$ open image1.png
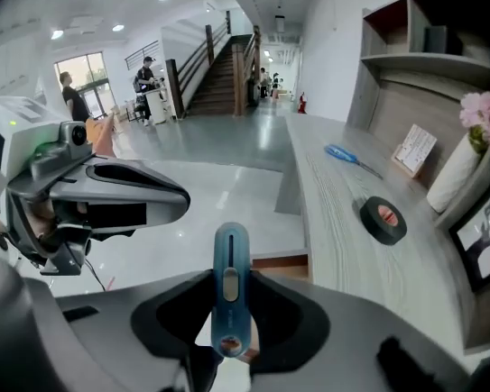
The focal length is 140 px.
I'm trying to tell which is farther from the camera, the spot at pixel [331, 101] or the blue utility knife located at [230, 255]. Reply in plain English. From the camera's viewpoint, the farther of the spot at pixel [331, 101] and the blue utility knife located at [230, 255] is the spot at pixel [331, 101].
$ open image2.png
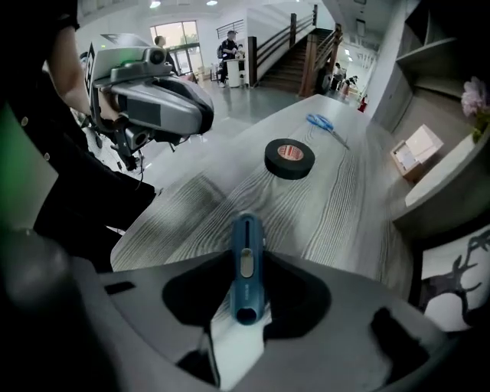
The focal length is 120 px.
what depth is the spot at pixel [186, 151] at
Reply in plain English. The range from the camera to the spot at pixel [186, 151] is 1375mm.
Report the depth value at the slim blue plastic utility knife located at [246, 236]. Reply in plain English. The z-distance from the camera to the slim blue plastic utility knife located at [246, 236] is 102mm.
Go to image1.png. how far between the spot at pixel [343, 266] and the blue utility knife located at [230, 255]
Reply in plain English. distance from the spot at pixel [343, 266] to the blue utility knife located at [230, 255] is roughly 120mm
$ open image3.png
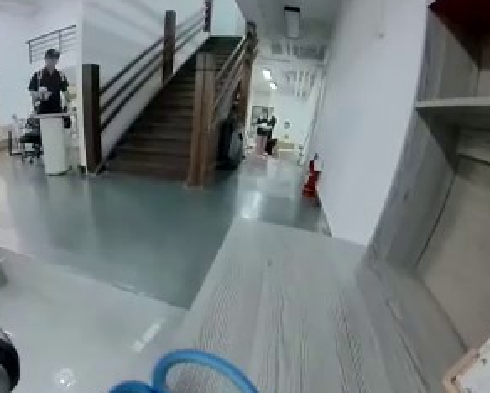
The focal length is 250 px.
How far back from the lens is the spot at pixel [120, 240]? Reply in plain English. Measured from the camera, the spot at pixel [120, 240] is 1376mm away.
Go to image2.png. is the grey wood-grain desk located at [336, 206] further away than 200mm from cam No.
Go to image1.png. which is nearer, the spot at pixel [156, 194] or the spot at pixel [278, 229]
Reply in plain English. Out of the spot at pixel [156, 194] and the spot at pixel [278, 229], closest to the camera is the spot at pixel [156, 194].
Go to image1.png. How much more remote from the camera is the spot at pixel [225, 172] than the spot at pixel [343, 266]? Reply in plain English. Subtracting the depth of the spot at pixel [343, 266] from that of the spot at pixel [225, 172] gives 1027mm.
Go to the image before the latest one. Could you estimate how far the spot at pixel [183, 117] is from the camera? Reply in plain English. Relative to the camera, the spot at pixel [183, 117] sits at a depth of 71mm.
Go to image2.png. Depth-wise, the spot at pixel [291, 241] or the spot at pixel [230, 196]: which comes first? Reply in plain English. The nearer to the camera, of the spot at pixel [291, 241] and the spot at pixel [230, 196], is the spot at pixel [291, 241].
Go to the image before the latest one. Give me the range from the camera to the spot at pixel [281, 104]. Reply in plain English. The spot at pixel [281, 104] appears at a camera distance of 1529mm.
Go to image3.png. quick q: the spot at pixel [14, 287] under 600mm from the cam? No.
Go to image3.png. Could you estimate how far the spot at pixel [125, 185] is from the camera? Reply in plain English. Seen from the camera, the spot at pixel [125, 185] lies at a depth of 2487mm.
